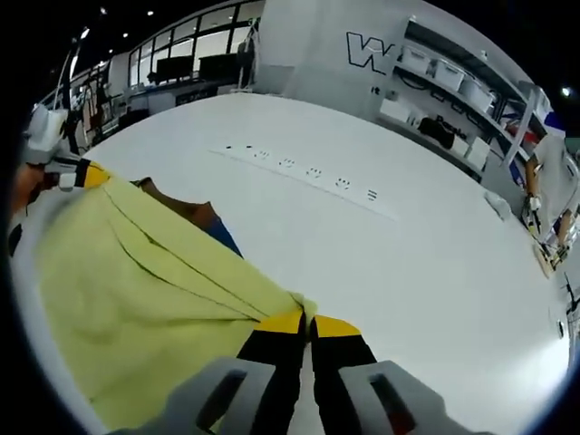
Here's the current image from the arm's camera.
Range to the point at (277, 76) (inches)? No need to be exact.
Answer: ~61 in
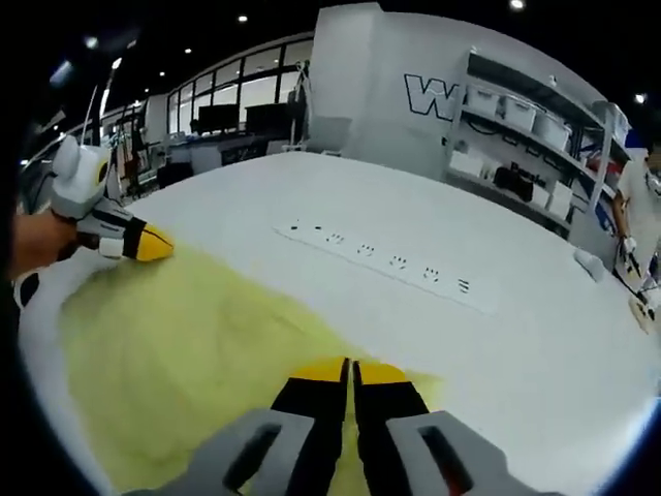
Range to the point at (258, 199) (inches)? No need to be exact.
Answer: ~14 in
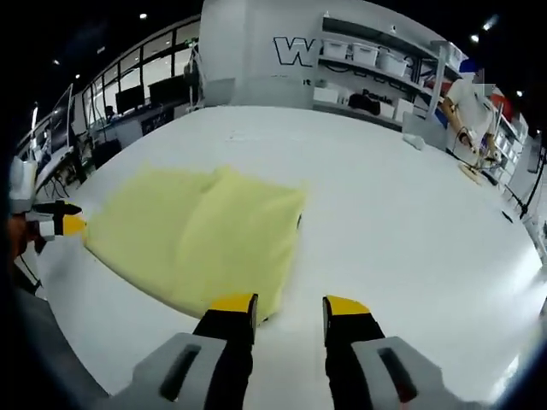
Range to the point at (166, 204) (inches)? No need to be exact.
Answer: ~9 in
